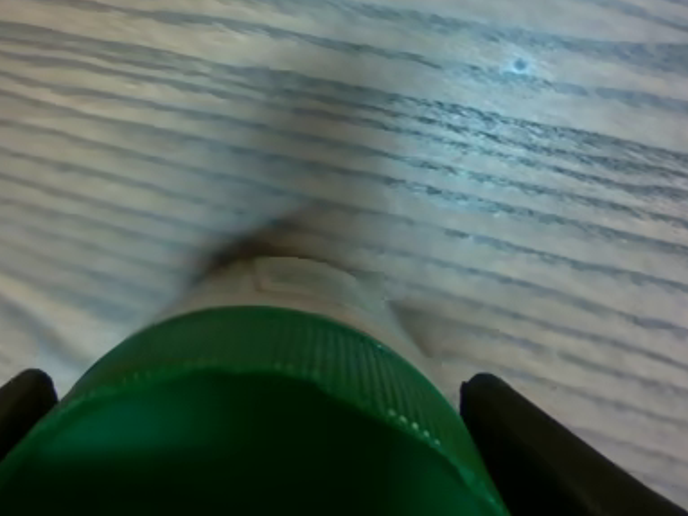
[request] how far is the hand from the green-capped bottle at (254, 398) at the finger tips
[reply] 0.032 meters
